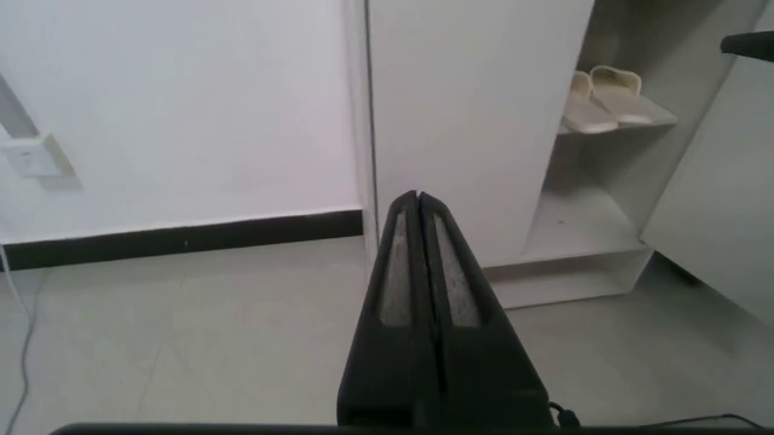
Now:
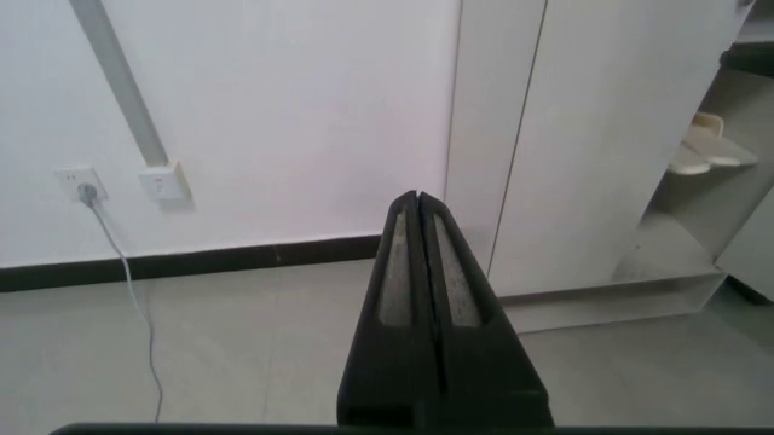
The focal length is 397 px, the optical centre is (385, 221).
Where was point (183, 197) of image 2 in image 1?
[61, 174]
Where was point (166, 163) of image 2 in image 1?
[35, 135]
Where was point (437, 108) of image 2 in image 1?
[330, 71]
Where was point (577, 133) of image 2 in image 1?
[432, 76]
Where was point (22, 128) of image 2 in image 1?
out of view
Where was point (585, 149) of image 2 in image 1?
[449, 96]
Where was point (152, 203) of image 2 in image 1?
[30, 182]
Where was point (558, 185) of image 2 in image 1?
[427, 141]
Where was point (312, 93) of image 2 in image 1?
[185, 55]
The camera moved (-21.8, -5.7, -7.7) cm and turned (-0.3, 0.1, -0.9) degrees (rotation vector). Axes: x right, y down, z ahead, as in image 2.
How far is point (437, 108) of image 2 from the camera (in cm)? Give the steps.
Same point in image 1: (330, 71)
Lens distortion: small
Without the rotation = (330, 71) rotated by (0.3, -0.1, 0.9) degrees = (332, 68)
Shift in x = 332 − 437 = -105 px
Pixels from centre = 332 − 385 = -53 px
Depth = (focal length × move right − pixels from centre × move ahead) ÷ shift = (397 × (-21.8) − (-53) × (-7.7)) ÷ (-105) = (-8654.6 − 408.1) ÷ (-105) = -9062.7 ÷ (-105) = 86.3 cm
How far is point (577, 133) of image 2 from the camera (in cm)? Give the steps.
Same point in image 1: (432, 76)
Lens distortion: small
Without the rotation = (432, 76) rotated by (0.3, -0.1, 0.9) degrees = (434, 74)
Shift in x = 434 − 577 = -143 px
Pixels from centre = 434 − 385 = 49 px
Depth = (focal length × move right − pixels from centre × move ahead) ÷ shift = (397 × (-21.8) − 49 × (-7.7)) ÷ (-143) = (-8654.6 − (-377.3)) ÷ (-143) = -8277.3 ÷ (-143) = 57.9 cm
